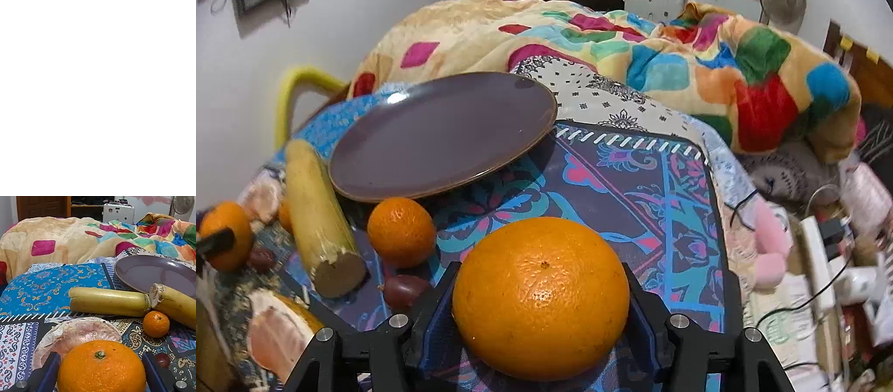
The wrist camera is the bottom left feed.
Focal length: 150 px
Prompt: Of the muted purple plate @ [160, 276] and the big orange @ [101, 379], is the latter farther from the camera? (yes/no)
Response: no

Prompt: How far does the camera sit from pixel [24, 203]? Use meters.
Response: about 2.029 m

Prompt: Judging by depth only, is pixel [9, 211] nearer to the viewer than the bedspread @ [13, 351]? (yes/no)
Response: no

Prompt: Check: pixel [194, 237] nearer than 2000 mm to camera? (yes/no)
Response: yes

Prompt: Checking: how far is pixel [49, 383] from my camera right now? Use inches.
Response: about 3.0 in

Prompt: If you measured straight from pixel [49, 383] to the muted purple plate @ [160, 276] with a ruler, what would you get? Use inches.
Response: about 11.2 in

